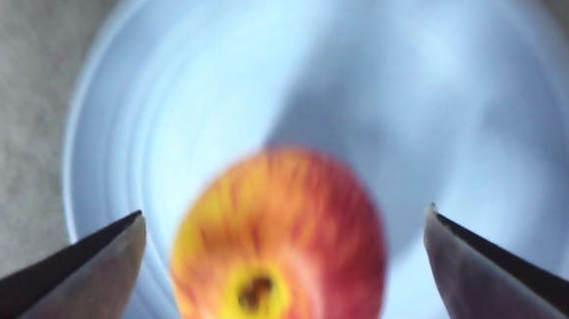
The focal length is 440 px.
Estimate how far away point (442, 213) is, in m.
0.18
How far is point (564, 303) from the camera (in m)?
0.08
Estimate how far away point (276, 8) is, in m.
0.18
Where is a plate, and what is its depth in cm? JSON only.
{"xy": [361, 50], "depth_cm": 17.8}
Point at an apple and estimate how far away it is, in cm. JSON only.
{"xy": [282, 257], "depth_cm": 12.9}
